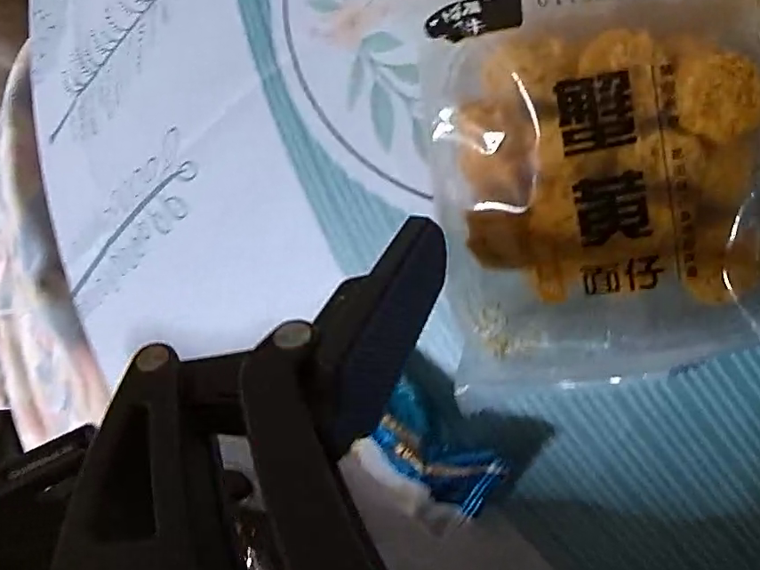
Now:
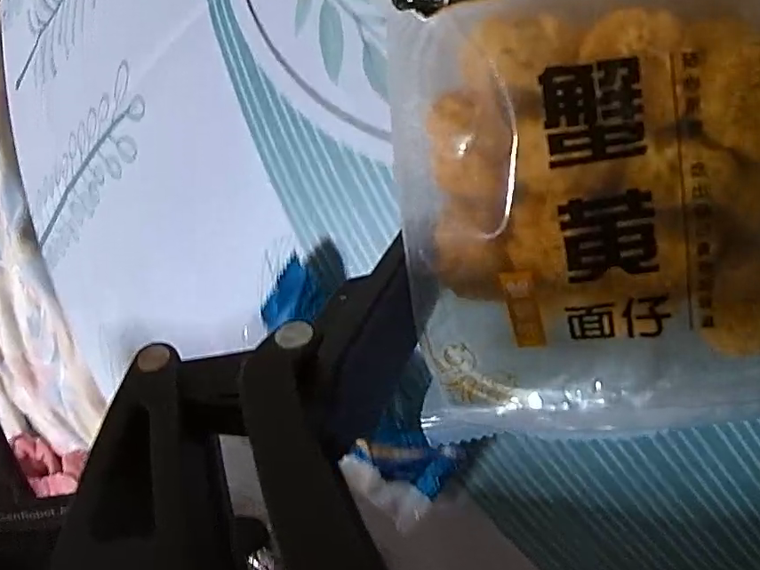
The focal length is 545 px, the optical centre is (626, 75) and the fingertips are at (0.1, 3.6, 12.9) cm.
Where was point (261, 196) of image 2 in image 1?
[316, 250]
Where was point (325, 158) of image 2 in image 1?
[378, 218]
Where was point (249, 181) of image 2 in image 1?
[303, 238]
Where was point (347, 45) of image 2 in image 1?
[397, 121]
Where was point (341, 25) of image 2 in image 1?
[392, 104]
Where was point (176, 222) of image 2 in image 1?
[227, 277]
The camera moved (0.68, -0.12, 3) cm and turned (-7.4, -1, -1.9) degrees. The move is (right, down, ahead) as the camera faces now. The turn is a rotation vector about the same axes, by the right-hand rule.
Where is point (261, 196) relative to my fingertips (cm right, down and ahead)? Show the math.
Same point in image 1: (316, 250)
Lens distortion: too large to triangulate
Depth by eye: about 13.8 cm
Right of the camera: about -11.3 cm
Down from the camera: about 3.8 cm
Offset = (right, down, depth) - fingertips = (-11.3, 3.8, 13.8) - (0.1, 3.6, 12.9) = (-11.4, 0.2, 0.9) cm
Is that point where the fingertips would close? no
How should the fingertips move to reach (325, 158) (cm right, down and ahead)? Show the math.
Same point in image 1: (378, 218)
Lens distortion: too large to triangulate
Depth by eye: about 13.8 cm
Right of the camera: about -8.6 cm
Down from the camera: about 2.4 cm
Offset = (right, down, depth) - fingertips = (-8.6, 2.4, 13.8) - (0.1, 3.6, 12.9) = (-8.7, -1.2, 0.9) cm
Is that point where the fingertips would close? no
